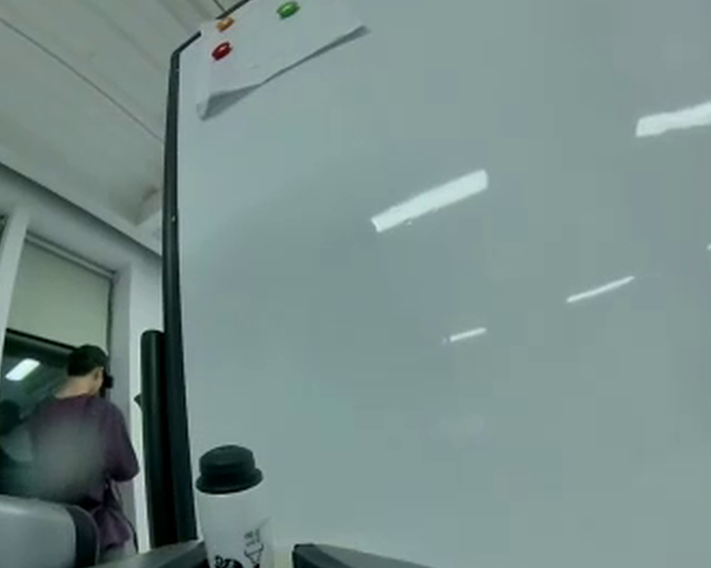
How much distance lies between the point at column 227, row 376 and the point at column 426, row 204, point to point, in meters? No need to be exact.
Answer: 0.16
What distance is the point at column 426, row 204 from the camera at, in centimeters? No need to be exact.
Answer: 21
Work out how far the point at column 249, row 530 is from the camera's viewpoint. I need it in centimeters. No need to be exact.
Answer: 7
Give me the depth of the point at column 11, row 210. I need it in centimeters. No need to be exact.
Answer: 122
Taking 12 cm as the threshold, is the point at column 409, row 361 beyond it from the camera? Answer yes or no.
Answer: yes
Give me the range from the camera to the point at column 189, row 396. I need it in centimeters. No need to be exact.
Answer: 20
